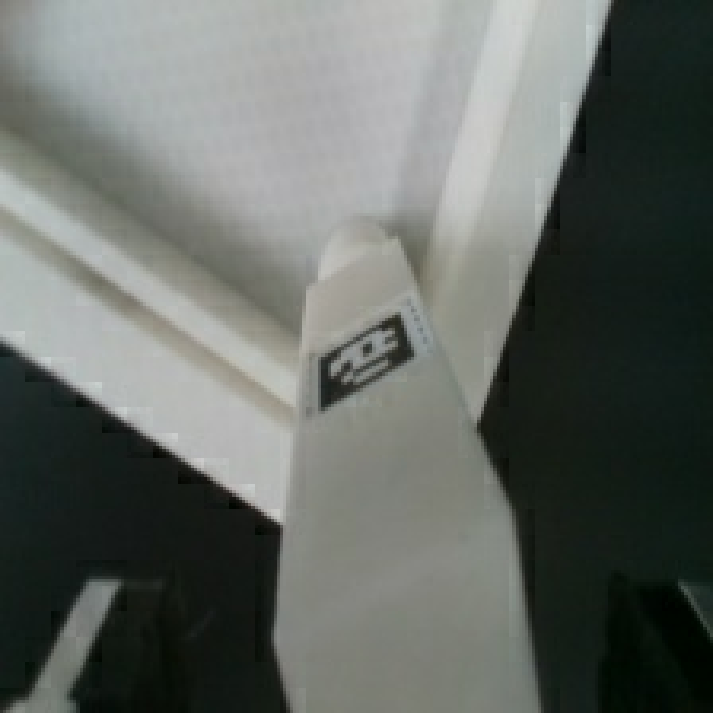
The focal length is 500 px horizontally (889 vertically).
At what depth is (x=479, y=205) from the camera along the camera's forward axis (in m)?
0.167

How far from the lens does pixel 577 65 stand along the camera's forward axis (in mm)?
162

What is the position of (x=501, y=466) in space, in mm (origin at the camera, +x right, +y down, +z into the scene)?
(60, 28, 217)

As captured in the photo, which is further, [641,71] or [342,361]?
[641,71]

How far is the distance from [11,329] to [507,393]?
0.181 m

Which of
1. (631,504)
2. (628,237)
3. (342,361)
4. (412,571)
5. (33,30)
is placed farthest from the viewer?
(631,504)

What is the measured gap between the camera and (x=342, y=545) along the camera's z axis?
0.233 ft

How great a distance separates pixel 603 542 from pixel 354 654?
199 millimetres

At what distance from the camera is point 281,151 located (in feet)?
0.605

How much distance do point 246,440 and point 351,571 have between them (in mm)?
115

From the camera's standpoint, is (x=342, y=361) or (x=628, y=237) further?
(x=628, y=237)

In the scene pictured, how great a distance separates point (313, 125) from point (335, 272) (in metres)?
0.040

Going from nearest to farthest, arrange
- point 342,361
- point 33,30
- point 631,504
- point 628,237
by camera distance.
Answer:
1. point 342,361
2. point 33,30
3. point 628,237
4. point 631,504

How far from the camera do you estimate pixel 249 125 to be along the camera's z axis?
7.17 inches

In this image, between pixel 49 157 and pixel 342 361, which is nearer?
pixel 342 361

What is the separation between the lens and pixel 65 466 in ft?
0.662

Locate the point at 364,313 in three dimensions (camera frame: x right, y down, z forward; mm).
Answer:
(1, -5, 129)

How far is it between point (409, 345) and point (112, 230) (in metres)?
0.115

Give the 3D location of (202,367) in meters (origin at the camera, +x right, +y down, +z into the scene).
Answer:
(-0.054, 0.003, 0.169)

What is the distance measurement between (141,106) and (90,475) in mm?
87

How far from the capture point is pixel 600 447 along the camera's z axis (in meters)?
0.219

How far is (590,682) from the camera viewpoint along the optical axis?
242 millimetres

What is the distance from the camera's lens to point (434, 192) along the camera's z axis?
0.191m
